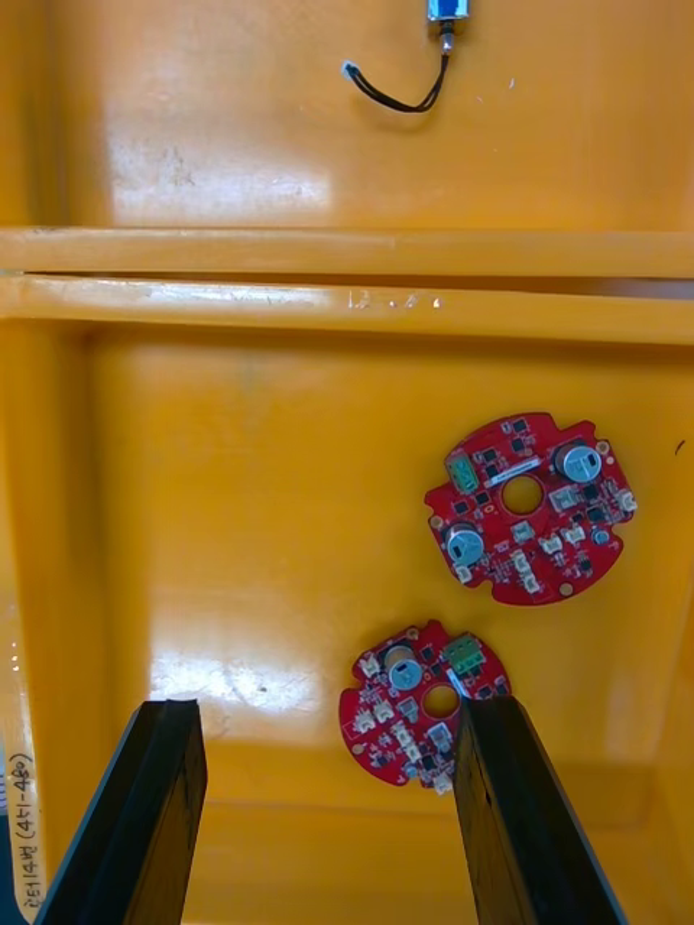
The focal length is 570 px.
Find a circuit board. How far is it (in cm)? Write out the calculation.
Location: (570, 538)
Edges: (492, 422), (569, 595)
Size in the image = √((569 - 492)² + (595 - 422)²) = 189 px
Physical size ≈ 9.0 cm
Distance from the camera = focal length × physical size / size in the image = 570 × 9.0 / 189 = 27.1 cm
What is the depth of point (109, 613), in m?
0.300
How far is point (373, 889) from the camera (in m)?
0.287
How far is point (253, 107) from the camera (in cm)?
24.2
